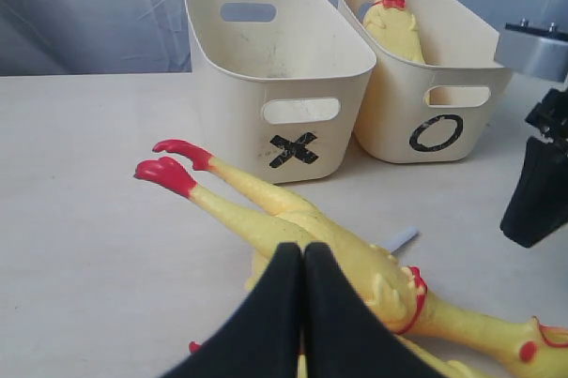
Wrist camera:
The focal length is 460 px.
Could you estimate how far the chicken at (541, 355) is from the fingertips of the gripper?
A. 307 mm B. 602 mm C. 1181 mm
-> A
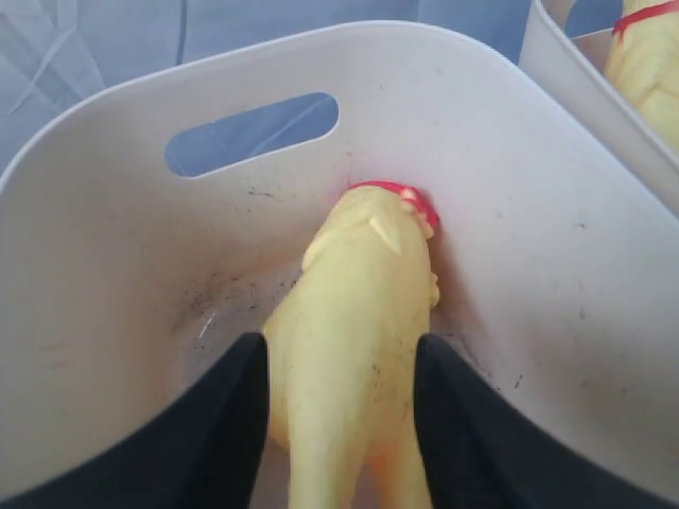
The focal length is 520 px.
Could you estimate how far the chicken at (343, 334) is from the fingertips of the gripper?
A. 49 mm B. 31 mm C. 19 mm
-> A
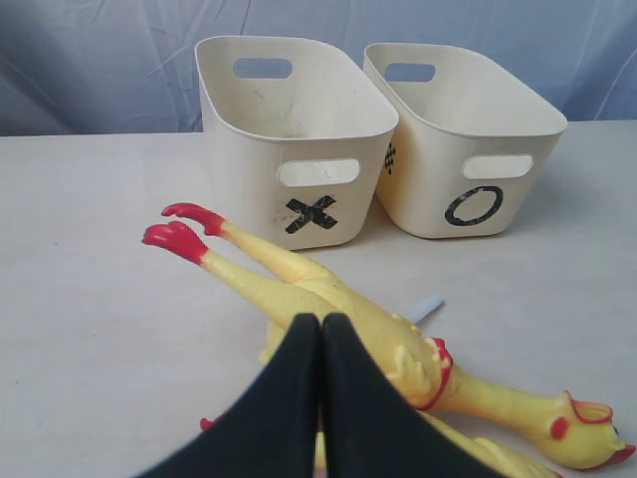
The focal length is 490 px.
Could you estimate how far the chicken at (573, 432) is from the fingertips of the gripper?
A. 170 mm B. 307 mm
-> B
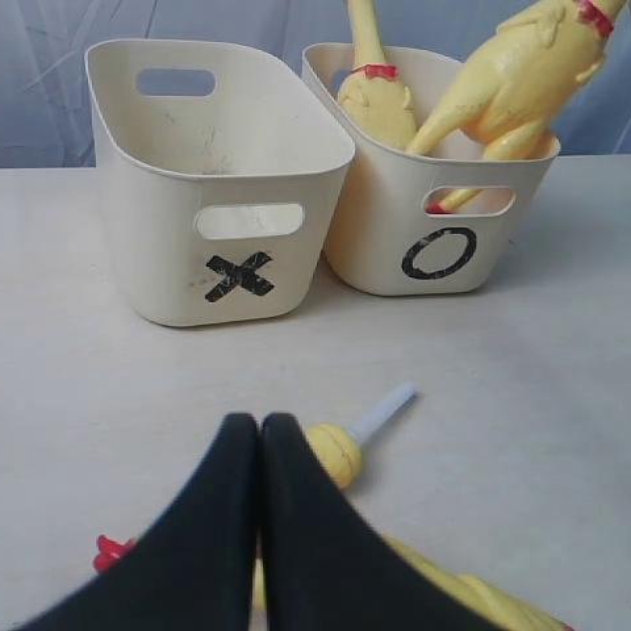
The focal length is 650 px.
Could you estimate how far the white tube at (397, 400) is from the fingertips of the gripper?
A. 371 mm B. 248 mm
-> A
